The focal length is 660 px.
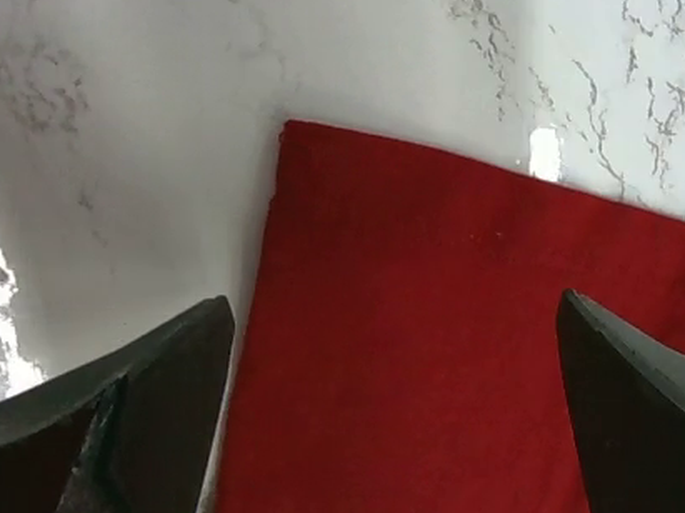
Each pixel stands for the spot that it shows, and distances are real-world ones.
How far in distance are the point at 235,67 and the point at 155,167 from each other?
29 millimetres

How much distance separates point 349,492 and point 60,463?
0.429 ft

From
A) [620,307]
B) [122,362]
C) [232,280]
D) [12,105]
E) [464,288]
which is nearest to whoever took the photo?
[122,362]

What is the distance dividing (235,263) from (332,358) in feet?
0.126

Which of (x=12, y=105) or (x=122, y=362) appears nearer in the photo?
(x=122, y=362)

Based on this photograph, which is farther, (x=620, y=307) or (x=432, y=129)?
(x=620, y=307)

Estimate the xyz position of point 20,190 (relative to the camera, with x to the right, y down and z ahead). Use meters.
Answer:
(-0.068, -0.014, 0.144)

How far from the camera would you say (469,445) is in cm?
20.5

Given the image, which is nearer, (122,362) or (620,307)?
(122,362)

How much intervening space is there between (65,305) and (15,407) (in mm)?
70

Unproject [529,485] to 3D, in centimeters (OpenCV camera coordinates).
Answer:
(6.3, 7.7, 21.7)

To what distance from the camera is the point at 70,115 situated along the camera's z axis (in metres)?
0.143

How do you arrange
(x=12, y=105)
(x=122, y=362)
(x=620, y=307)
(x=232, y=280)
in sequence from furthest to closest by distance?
(x=620, y=307) > (x=232, y=280) > (x=12, y=105) > (x=122, y=362)

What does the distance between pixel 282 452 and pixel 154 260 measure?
65mm

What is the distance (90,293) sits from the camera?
6.13 inches

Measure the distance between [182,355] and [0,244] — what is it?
5.8 cm

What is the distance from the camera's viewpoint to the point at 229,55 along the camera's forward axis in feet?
0.489

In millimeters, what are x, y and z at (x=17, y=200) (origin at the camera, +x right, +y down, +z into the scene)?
(-69, -12, 145)

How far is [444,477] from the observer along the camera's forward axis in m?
0.205

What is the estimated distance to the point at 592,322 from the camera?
11.7cm

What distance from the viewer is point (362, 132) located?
0.164 m

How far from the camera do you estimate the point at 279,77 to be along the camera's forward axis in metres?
0.154

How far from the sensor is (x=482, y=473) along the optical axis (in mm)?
210
